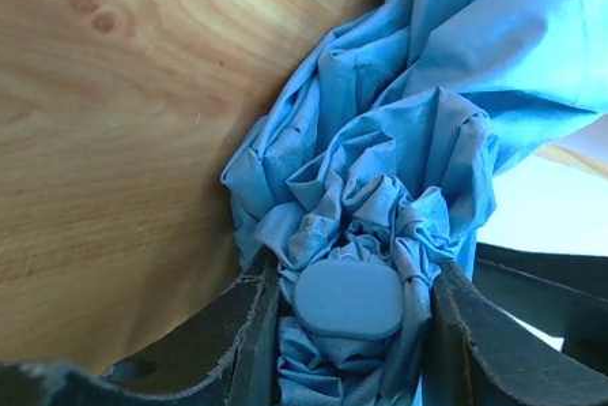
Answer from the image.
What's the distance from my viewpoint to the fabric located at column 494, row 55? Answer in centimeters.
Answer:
15.3 centimeters
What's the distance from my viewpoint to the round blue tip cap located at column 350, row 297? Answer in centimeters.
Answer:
11.3 centimeters
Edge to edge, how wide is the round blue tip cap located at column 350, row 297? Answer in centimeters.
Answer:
2.1 centimeters
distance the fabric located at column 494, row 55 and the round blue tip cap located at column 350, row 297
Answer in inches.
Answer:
3.0 inches
